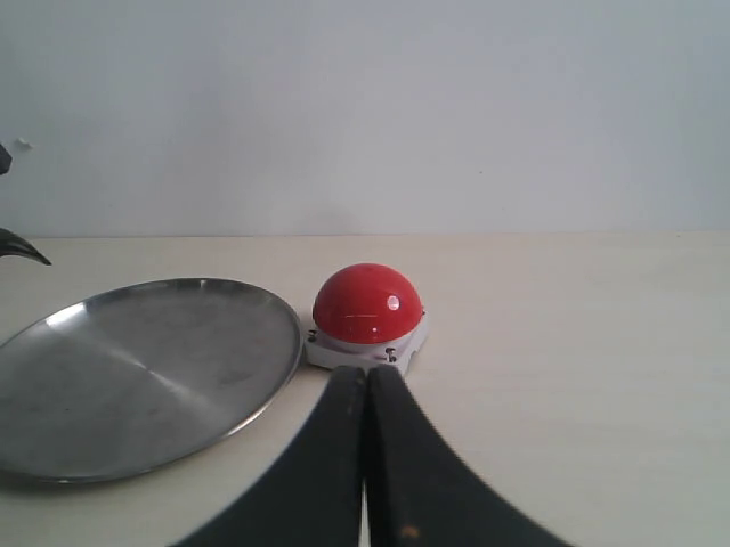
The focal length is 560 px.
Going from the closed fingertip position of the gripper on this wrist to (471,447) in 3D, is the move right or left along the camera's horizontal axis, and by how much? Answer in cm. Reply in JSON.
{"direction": "right", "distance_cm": 7.5}

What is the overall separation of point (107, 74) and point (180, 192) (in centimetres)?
15.7

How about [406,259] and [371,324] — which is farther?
[406,259]

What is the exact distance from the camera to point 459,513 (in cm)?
6.7

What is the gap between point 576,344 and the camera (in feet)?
1.62

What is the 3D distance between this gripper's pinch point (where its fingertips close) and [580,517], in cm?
28.0

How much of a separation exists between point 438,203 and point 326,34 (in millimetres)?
238

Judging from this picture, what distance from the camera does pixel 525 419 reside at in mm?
412

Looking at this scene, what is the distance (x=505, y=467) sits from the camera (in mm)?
371

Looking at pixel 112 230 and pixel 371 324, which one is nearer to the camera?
pixel 371 324

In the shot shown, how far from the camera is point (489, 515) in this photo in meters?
0.07

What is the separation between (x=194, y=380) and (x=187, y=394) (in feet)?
0.06

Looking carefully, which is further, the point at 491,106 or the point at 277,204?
the point at 277,204

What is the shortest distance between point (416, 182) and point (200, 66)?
285 mm

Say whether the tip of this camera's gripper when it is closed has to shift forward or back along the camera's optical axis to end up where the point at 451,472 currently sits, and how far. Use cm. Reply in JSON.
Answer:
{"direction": "back", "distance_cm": 4.2}

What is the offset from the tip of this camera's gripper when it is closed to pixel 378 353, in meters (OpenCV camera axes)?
(0.012, 0.049, 0.325)

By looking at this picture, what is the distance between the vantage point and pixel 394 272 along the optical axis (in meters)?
0.48

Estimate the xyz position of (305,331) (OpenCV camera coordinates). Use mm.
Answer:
(-55, 74, 531)

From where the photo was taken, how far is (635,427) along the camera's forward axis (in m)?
0.40

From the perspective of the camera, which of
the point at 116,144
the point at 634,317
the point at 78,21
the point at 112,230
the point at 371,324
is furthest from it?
the point at 112,230

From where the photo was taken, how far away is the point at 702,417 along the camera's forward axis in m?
0.41

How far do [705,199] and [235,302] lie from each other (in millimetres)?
559

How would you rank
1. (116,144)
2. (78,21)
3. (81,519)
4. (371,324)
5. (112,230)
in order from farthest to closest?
(112,230)
(116,144)
(78,21)
(371,324)
(81,519)

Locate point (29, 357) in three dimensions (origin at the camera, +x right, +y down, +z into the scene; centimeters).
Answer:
(-29.3, 9.2, 49.8)

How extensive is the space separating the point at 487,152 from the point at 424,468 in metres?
0.62

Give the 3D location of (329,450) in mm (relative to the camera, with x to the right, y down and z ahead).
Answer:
(-5, 29, 83)

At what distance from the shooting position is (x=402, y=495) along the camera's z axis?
0.07 meters
